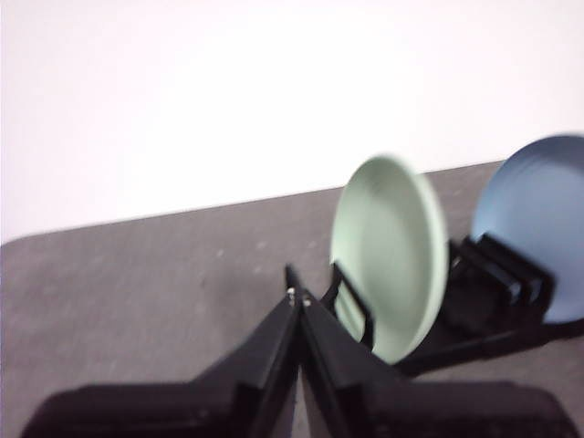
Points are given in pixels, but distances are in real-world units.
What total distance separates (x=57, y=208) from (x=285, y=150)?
424mm

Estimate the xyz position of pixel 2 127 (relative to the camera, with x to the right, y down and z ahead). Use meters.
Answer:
(-0.475, -0.148, 0.664)

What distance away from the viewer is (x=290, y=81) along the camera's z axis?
0.770 m

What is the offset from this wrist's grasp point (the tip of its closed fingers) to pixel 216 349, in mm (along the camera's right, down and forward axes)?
(-88, 113, 314)

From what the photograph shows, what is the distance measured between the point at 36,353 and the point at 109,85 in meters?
0.435

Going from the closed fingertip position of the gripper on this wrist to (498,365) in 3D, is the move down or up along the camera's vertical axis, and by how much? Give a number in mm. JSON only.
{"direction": "down", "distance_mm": 113}

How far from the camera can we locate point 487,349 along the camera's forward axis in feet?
1.329

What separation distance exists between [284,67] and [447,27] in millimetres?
333

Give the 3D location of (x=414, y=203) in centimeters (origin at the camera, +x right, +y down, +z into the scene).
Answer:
(10.1, -1.4, 36.1)

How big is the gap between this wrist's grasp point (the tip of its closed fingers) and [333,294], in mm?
334

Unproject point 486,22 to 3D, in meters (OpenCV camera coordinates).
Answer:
(0.371, -0.390, 0.823)

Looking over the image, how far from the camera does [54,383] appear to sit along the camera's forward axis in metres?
0.415

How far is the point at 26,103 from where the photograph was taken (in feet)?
2.168

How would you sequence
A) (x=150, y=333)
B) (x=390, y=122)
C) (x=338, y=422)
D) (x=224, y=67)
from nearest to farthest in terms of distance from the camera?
(x=338, y=422), (x=150, y=333), (x=224, y=67), (x=390, y=122)

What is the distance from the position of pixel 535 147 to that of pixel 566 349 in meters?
0.228

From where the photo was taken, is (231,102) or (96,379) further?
(231,102)

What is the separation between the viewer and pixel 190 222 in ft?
2.435

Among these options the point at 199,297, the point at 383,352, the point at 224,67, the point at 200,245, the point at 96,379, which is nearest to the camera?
the point at 383,352

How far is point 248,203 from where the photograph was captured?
0.803 m

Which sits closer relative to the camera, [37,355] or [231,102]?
[37,355]

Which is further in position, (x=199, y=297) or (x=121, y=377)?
(x=199, y=297)

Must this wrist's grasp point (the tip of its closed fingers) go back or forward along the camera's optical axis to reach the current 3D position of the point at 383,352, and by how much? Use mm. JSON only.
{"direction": "forward", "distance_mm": 243}

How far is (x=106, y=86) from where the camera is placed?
685 mm

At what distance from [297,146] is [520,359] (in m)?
0.548

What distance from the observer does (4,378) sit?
42.5 centimetres

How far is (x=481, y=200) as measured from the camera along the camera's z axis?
1.701 feet

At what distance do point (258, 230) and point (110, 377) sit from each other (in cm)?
33.3
